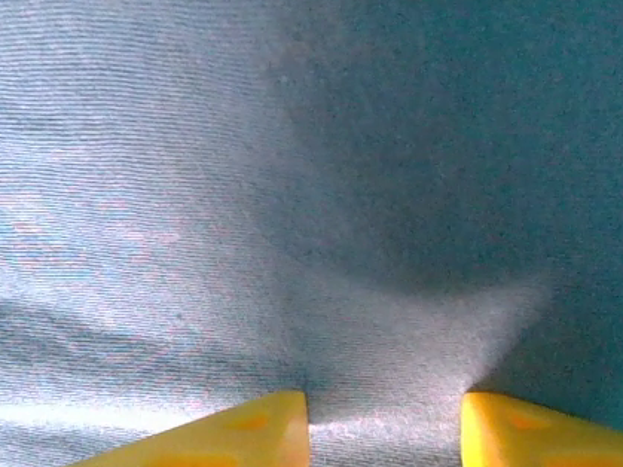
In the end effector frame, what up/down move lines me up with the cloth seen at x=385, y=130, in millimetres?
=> 48 mm up
